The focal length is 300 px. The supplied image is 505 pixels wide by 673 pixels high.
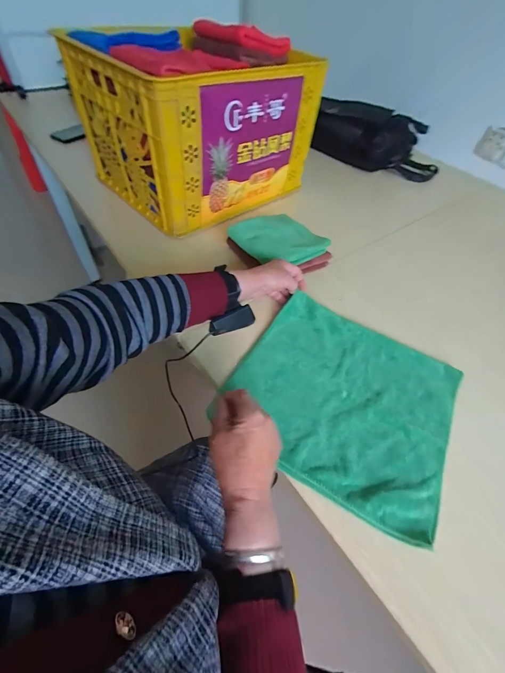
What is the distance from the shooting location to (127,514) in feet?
0.70

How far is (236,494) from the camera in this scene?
0.27m

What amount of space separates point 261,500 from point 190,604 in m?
0.10

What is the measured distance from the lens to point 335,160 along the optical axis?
43.22 inches

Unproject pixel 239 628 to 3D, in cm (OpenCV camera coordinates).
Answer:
(-0.9, 20.7, 21.1)

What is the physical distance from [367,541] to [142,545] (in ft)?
0.90

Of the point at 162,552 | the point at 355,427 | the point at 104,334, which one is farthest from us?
the point at 355,427

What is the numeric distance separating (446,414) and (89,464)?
1.577 ft

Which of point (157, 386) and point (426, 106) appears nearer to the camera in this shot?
point (157, 386)

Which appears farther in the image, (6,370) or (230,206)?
(230,206)

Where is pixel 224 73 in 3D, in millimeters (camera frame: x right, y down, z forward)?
(-52, -486, 551)

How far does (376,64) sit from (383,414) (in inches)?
56.35

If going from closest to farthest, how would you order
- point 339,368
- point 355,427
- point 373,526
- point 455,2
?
point 373,526 → point 355,427 → point 339,368 → point 455,2

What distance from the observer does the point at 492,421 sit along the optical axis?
1.587 feet

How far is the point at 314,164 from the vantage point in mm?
1114

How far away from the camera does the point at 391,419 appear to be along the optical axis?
17.44 inches

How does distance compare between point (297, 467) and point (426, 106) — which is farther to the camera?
point (426, 106)

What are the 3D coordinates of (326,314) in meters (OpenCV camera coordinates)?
(0.139, -0.040, 0.557)

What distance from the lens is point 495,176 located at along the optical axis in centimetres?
111.0

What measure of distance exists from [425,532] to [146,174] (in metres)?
0.79

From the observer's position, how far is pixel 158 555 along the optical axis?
0.20 m

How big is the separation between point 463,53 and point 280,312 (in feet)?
4.39

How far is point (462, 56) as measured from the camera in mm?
1100
